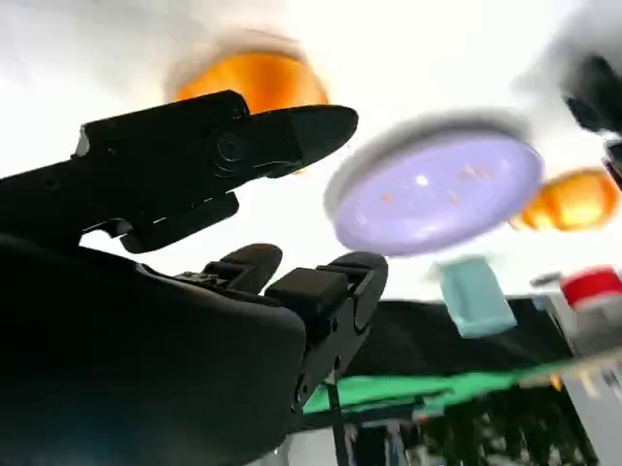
Which is closer to where the photo was taken from, the roll at (254, 79) or the surface at (497, 423)?
=> The roll at (254, 79)
How far is the surface at (529, 245) from the roll at (254, 79) (cm)?
=> About 50.2 cm
What's the distance from my viewpoint to the surface at (22, 116) (cm)?
=> About 23.2 cm
camera to the surface at (558, 438) distance pls
Measure in cm.
=> About 320.4 cm
